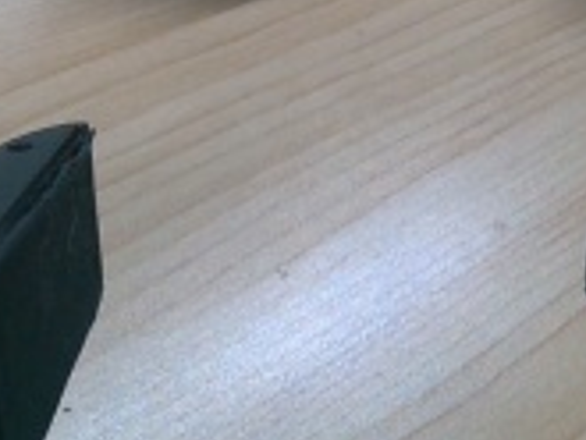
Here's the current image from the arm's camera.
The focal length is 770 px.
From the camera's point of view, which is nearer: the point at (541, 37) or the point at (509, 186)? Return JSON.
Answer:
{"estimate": "point at (509, 186)"}
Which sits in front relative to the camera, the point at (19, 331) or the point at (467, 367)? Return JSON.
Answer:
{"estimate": "point at (19, 331)"}
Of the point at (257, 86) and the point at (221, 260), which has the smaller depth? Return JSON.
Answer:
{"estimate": "point at (221, 260)"}
